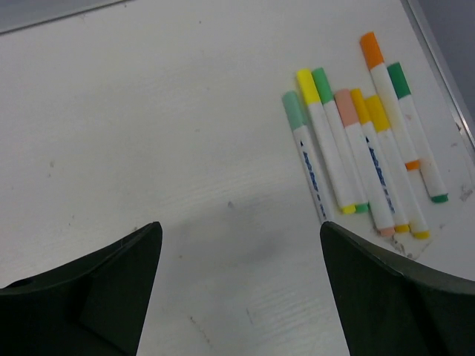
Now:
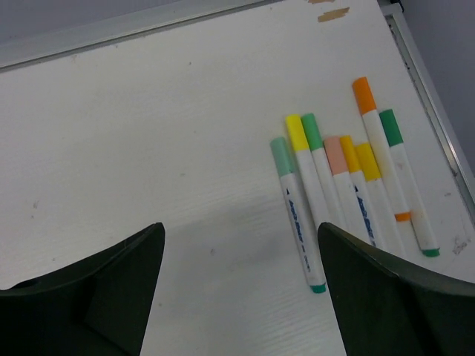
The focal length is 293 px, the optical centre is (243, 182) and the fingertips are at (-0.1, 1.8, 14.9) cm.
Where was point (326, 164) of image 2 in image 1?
[338, 116]
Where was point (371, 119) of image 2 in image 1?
[379, 73]
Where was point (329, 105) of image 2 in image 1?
[338, 61]
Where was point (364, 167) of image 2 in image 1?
[374, 119]
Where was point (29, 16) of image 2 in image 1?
out of view
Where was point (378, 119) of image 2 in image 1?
[386, 73]
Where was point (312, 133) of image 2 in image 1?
[322, 87]
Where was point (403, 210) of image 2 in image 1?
[412, 158]
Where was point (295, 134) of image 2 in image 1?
[306, 88]
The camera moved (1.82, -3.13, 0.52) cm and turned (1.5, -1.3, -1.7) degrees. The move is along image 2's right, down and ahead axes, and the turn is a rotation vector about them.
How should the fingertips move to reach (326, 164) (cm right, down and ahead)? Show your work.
Match in image 1: (338, 116)
Lens distortion: small
Corrected for the turn = (338, 116) rotated by (-1.5, 1.3, 1.7) degrees = (347, 126)
Disparity in y = 126 - 164 = -38 px
Pixels from centre = 126 - 182 = -56 px
Depth = (focal length * move down - pixels from centre * move ahead) / disparity = (293 * (-3.13) - (-56) * 0.52) / (-38) = (-917.09 - (-29.12)) / (-38) = -887.97 / (-38) = 23.4 cm
Right of the camera = (x - centre x) * depth / focal length = (326 - 243) * 23.4 / 293 = 6.6 cm
Down from the camera = (y - centre y) * depth / focal length = (164 - 182) * 23.4 / 293 = -1.4 cm
From the fingertips = (right, down, depth) - fingertips = (6.6, -1.4, 23.4) - (-0.1, 1.8, 14.9) = (6.7, -3.2, 8.5) cm
Between the fingers? no
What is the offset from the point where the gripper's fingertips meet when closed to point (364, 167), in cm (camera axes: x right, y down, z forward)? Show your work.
Match in image 1: (374, 119)
Lens distortion: small
Corrected for the turn = (374, 119) rotated by (-1.5, 1.3, 1.7) degrees = (383, 130)
Disparity in y = 130 - 167 = -37 px
Pixels from centre = 130 - 182 = -52 px
Depth = (focal length * move down - pixels from centre * move ahead) / disparity = (293 * (-3.13) - (-52) * 0.52) / (-37) = (-917.09 - (-27.04)) / (-37) = -890.05 / (-37) = 24.1 cm
Right of the camera = (x - centre x) * depth / focal length = (364 - 243) * 24.1 / 293 = 10.0 cm
Down from the camera = (y - centre y) * depth / focal length = (167 - 182) * 24.1 / 293 = -1.2 cm
From the fingertips = (right, down, depth) - fingertips = (10.0, -1.2, 24.1) - (-0.1, 1.8, 14.9) = (10.1, -3.0, 9.2) cm
Between the fingers? no
